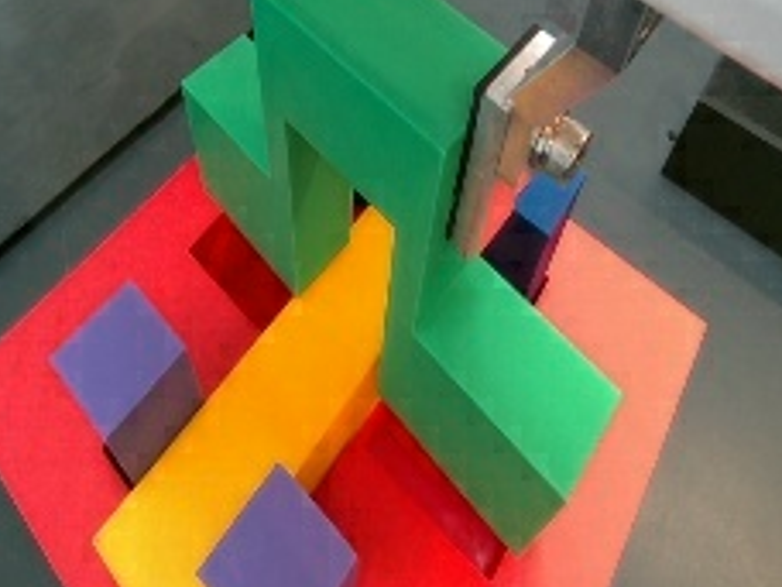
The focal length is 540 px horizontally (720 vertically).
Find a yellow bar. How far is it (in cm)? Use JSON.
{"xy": [306, 386], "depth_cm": 18.9}
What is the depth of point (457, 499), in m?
0.221
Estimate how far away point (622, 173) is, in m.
0.349
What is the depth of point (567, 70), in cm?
9.8
